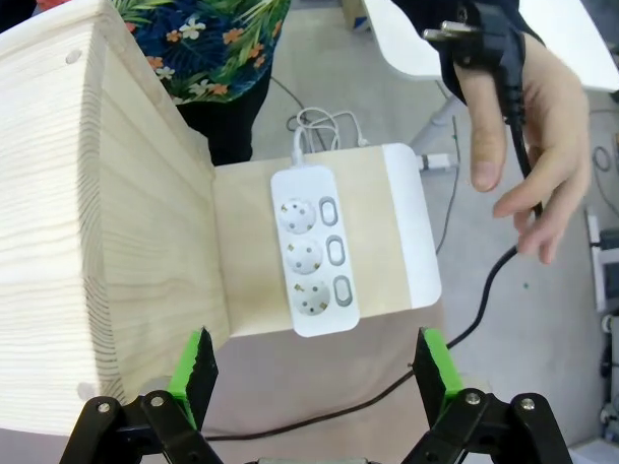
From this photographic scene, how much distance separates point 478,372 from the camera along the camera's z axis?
133.4cm

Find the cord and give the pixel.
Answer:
[490, 279]

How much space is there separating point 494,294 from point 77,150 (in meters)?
1.549

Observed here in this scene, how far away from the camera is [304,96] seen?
144.9 centimetres

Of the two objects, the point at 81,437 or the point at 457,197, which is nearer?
the point at 81,437

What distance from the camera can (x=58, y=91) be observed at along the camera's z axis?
0.416ft

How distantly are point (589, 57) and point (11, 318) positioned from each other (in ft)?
3.157

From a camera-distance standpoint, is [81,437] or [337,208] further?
[337,208]

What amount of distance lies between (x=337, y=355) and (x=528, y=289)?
1308 mm

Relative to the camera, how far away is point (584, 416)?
1.297 m

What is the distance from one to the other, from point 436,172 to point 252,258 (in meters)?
1.220

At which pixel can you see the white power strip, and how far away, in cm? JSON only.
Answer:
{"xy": [312, 249], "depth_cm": 37.4}

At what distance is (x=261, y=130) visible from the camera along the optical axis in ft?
4.663

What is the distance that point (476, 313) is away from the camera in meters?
1.368

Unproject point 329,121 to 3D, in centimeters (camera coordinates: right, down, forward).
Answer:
(8.2, -44.5, 143.7)

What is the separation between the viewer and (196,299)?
0.278 metres

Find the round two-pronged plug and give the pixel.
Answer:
(469, 34)

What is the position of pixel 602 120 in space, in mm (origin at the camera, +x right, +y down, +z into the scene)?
(1671, -645, 1556)

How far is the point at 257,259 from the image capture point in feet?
1.353
